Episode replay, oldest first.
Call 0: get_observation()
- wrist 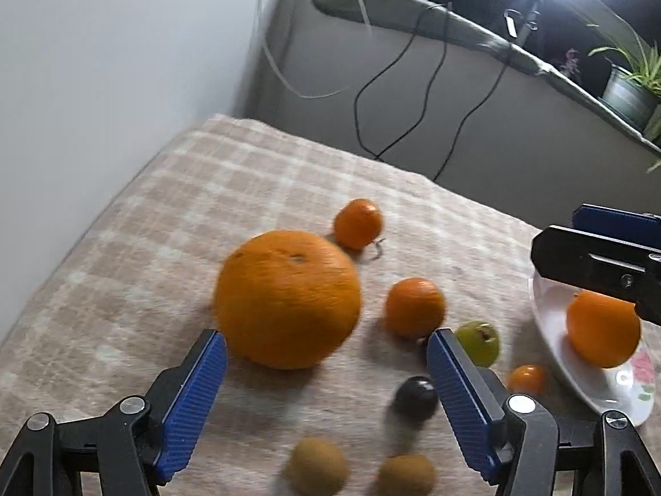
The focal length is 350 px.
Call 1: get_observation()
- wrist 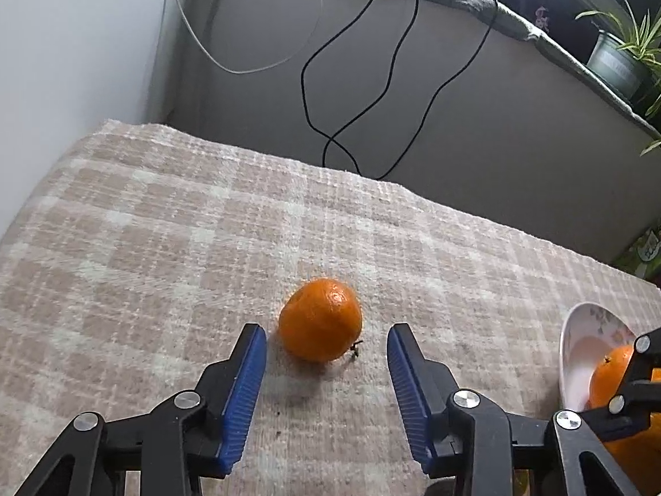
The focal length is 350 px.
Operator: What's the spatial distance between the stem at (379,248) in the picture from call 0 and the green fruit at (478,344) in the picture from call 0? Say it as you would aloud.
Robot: Four inches.
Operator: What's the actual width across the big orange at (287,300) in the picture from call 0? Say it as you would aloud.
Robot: Three inches.
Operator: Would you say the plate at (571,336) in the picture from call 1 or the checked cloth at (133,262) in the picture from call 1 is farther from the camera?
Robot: The plate.
